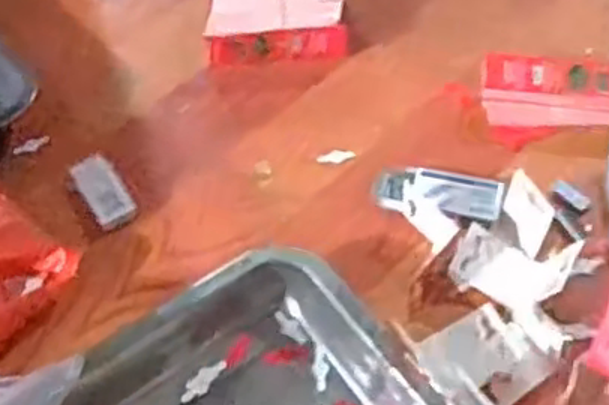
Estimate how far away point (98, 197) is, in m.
0.725
